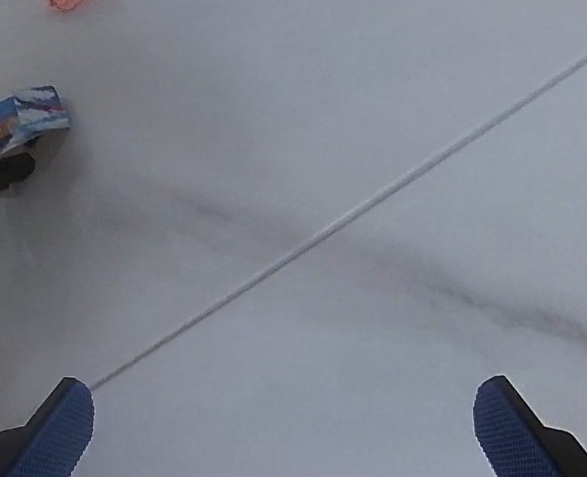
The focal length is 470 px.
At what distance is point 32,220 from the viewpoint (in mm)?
250

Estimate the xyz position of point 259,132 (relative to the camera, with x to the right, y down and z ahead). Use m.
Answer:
(-0.017, -0.054, 0.233)

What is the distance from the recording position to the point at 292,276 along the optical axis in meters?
0.209

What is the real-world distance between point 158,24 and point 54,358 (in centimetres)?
21.5

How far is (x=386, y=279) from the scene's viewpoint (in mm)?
200

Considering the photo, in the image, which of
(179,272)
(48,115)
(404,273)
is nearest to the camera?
(404,273)

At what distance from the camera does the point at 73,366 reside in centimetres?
21.8

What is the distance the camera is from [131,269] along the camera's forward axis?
0.226m

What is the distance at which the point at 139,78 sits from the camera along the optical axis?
0.861 ft

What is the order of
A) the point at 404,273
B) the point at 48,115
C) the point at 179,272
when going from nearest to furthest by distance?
the point at 404,273
the point at 179,272
the point at 48,115

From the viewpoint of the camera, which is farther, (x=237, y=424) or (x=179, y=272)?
(x=179, y=272)

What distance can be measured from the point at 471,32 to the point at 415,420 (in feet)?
0.663

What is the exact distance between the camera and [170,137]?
0.801 feet

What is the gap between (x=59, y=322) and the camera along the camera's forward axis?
0.745 feet

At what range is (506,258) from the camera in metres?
0.192

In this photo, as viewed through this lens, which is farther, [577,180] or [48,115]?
[48,115]

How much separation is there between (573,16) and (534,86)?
67 millimetres

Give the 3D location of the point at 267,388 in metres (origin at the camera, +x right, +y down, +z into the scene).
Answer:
(-0.011, 0.066, 0.197)

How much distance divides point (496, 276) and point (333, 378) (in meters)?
0.084

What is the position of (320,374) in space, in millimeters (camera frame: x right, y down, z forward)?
(12, 58, 194)

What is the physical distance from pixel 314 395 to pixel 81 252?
0.145 m

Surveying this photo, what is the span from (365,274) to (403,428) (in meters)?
0.069

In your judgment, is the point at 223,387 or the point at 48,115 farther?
the point at 48,115
